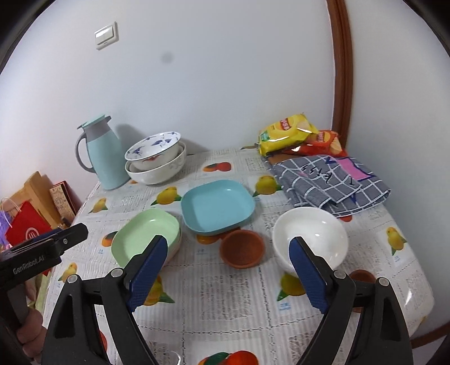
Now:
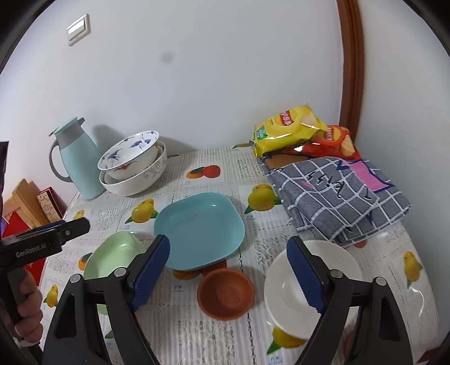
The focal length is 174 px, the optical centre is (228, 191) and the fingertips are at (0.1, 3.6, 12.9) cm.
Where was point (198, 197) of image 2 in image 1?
[215, 183]
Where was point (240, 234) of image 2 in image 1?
[250, 207]
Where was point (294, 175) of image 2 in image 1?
[291, 167]
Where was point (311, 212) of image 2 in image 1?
[304, 190]
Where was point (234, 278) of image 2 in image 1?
[248, 237]
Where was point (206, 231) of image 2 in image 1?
[223, 207]
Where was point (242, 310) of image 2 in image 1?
[255, 262]
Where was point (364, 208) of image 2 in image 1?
[349, 191]
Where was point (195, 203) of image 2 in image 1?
[213, 187]
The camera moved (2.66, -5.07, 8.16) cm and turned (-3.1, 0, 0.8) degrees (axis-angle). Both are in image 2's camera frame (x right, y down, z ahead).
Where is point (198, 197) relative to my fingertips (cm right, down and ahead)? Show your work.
Same point in image 1: (215, 183)
Lens distortion: small
Without the rotation = (215, 183) rotated by (3.1, 0, -0.8) degrees = (215, 174)
Disparity in y = 174 - 197 = -23 px
Pixels from centre = 174 - 191 = -17 px
Depth = (focal length * move down - pixels from centre * move ahead) / disparity = (174 * (-5.07) - (-17) * 8.16) / (-23) = (-882.18 - (-138.72)) / (-23) = -743.46 / (-23) = 32.3 cm
Right of the camera = (x - centre x) * depth / focal length = (198 - 228) * 32.3 / 174 = -5.6 cm
Down from the camera = (y - centre y) * depth / focal length = (197 - 191) * 32.3 / 174 = 1.1 cm
From the fingertips = (right, down, depth) - fingertips = (-5.6, 1.1, 32.3) - (0.1, 3.6, 12.9) = (-5.7, -2.5, 19.4) cm
Between the fingers? no
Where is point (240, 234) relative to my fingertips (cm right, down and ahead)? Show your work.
Same point in image 1: (250, 207)
Lens distortion: small
Without the rotation = (250, 207) rotated by (3.1, 0, -0.8) degrees = (250, 197)
Disparity in y = 197 - 234 = -37 px
Pixels from centre = 197 - 191 = 6 px
Depth = (focal length * move down - pixels from centre * move ahead) / disparity = (174 * (-5.07) - 6 * 8.16) / (-37) = (-882.18 - 48.96) / (-37) = -931.14 / (-37) = 25.2 cm
Right of the camera ~ 1.7 cm
Down from the camera ~ 6.4 cm
From the fingertips = (right, down, depth) - fingertips = (1.7, 6.4, 25.2) - (0.1, 3.6, 12.9) = (1.6, 2.8, 12.3) cm
Between the fingers? no
